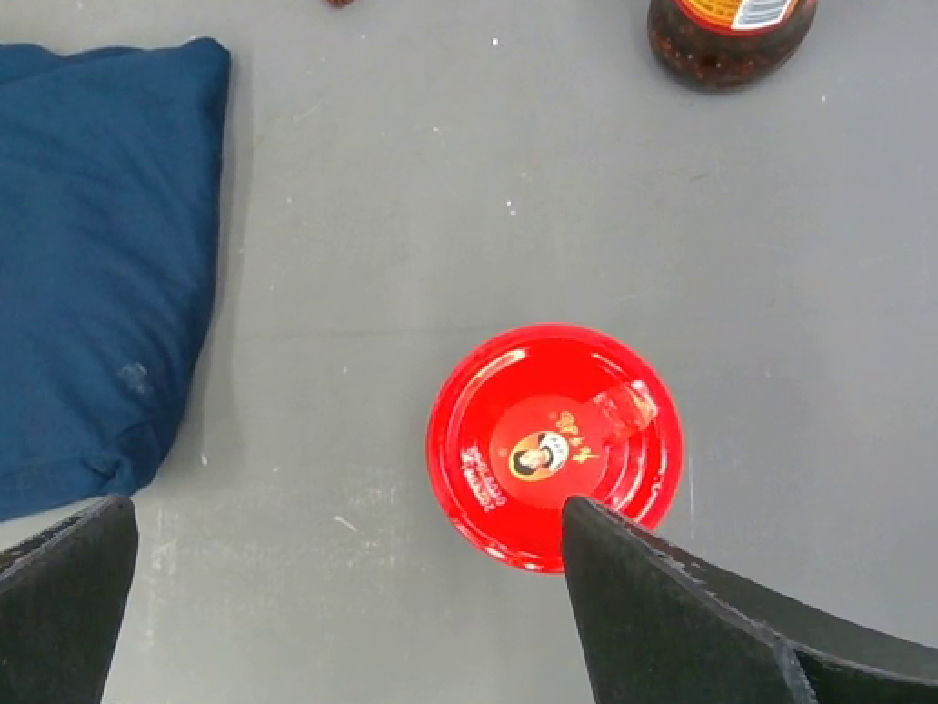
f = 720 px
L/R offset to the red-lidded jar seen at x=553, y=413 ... right 53 mm
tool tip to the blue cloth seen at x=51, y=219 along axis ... 213 mm
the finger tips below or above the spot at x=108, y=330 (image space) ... below
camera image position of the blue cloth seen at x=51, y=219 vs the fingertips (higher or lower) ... higher
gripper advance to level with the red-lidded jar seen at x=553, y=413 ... 39 mm
